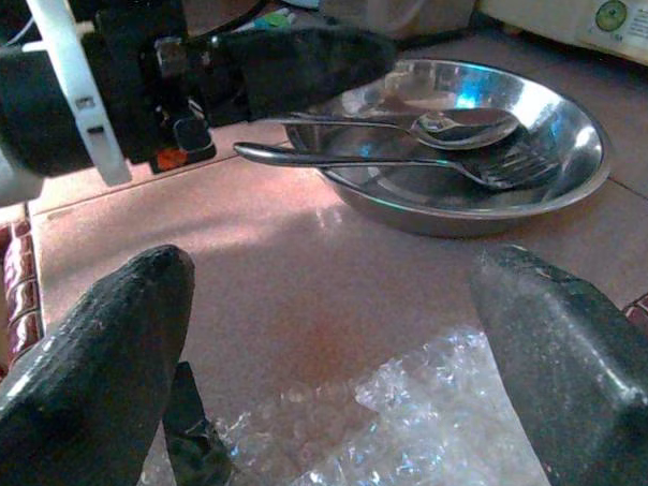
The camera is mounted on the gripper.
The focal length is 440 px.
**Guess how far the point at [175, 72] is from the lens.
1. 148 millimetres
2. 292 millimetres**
1. 148 millimetres

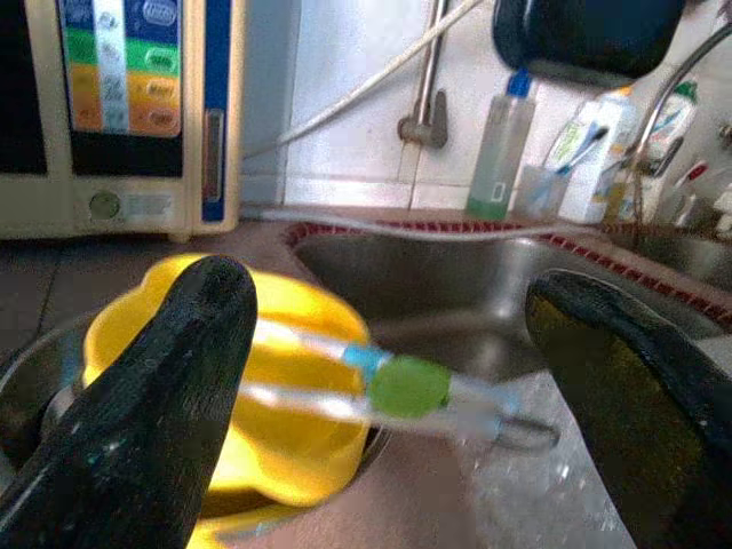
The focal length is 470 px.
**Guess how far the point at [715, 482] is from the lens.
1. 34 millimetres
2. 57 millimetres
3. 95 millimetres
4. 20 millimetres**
2. 57 millimetres

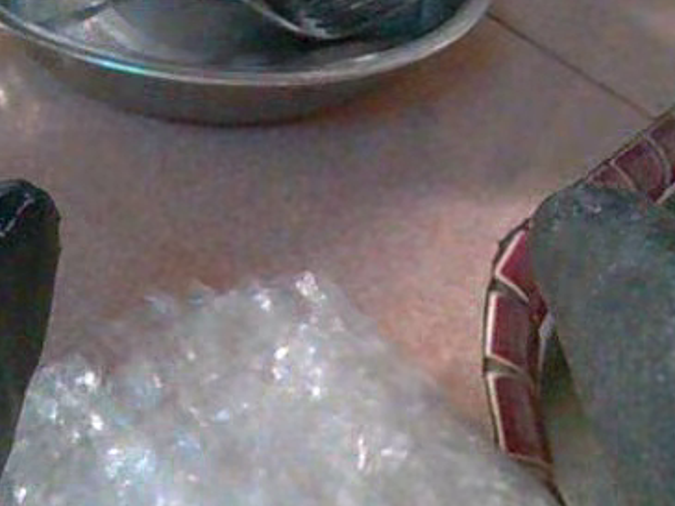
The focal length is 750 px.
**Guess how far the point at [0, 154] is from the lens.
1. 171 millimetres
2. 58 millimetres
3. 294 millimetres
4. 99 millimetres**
1. 171 millimetres

